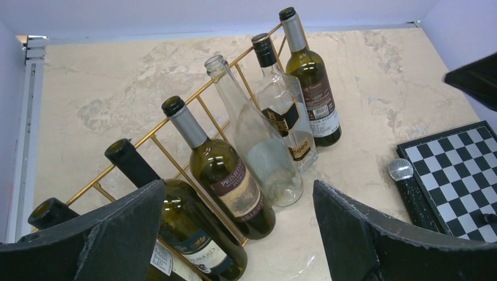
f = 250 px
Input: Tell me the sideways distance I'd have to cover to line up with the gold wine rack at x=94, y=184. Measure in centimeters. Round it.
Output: 17 cm to the left, roughly.
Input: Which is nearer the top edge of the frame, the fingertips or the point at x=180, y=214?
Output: The fingertips are closer to the top edge than the point at x=180, y=214.
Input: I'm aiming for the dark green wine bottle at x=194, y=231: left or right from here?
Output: That's left.
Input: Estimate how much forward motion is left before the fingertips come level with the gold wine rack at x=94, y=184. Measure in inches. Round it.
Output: That'd be 3 in.
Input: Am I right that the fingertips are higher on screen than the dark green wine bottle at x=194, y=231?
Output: Yes.
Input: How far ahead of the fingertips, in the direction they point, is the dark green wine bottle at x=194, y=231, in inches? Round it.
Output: Close to 2 in.
